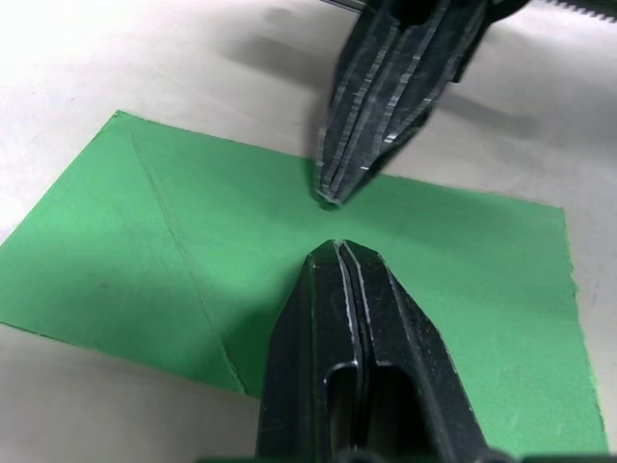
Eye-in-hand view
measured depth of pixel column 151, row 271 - 10 cm
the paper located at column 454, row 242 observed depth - 11 cm
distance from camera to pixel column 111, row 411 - 8 cm
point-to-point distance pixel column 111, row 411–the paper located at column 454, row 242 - 10 cm
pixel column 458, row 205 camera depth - 12 cm
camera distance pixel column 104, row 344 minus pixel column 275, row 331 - 2 cm
